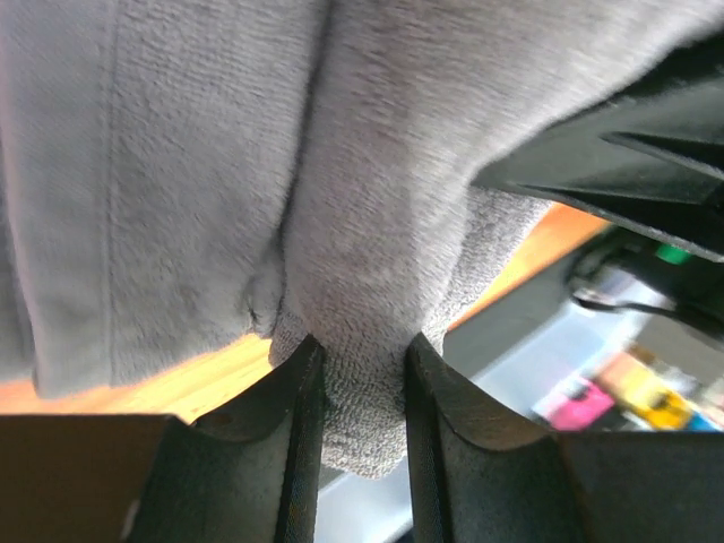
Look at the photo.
**Current distance from fingertips to the grey terry-cloth towel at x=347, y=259?**
Looks like 4.8 cm.

